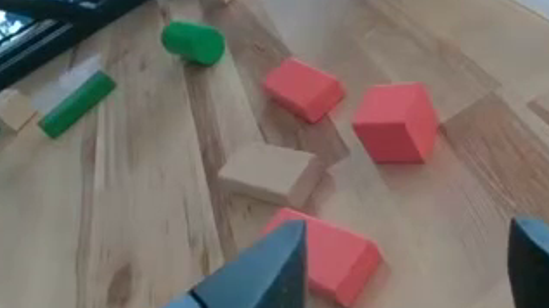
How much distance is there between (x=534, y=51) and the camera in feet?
0.96

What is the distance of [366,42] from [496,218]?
18.8cm

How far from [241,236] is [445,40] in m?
0.17

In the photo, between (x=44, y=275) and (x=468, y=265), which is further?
(x=44, y=275)

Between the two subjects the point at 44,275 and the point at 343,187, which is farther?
the point at 44,275

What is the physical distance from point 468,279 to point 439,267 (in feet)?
0.05

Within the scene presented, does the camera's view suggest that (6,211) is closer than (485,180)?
No

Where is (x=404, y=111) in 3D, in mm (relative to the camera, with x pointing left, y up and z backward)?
(-64, 21, -269)

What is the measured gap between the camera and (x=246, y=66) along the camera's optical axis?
452mm

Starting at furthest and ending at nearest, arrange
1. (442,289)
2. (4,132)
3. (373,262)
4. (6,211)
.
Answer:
(4,132), (6,211), (373,262), (442,289)

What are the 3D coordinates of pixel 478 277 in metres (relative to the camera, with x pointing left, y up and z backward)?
(-0.084, -0.051, -0.222)

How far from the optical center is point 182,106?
458 mm

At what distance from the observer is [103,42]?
66.4 centimetres

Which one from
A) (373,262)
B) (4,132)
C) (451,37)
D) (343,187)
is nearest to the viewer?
(373,262)

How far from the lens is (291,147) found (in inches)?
13.67

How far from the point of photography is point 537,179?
0.779 ft

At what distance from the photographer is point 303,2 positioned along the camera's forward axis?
1.577ft

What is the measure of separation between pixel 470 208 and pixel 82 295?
0.23m

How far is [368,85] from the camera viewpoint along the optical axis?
35.1cm

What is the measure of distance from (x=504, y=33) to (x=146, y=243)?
0.25 m

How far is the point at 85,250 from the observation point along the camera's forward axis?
38.5cm

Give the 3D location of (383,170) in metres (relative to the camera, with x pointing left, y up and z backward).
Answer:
(-0.058, -0.009, -0.292)

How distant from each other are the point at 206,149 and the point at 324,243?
0.16 metres
